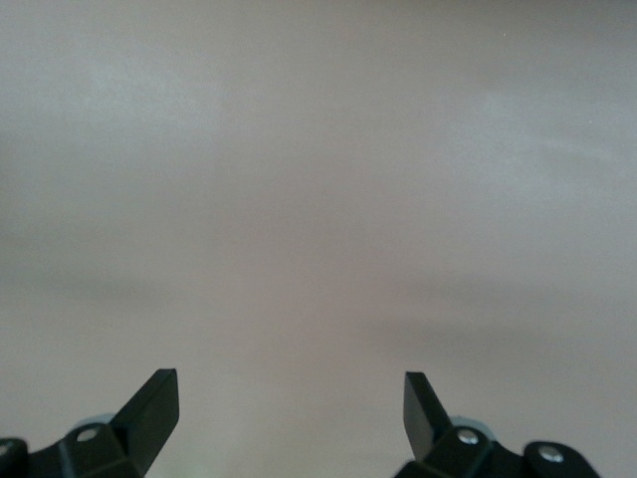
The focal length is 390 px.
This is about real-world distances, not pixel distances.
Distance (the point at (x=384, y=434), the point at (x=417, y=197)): 37.8 cm
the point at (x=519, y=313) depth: 58.0 cm
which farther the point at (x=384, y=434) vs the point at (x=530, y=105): the point at (x=384, y=434)
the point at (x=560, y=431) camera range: 61.2 cm
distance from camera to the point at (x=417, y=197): 54.9 cm
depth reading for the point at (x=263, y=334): 58.1 cm
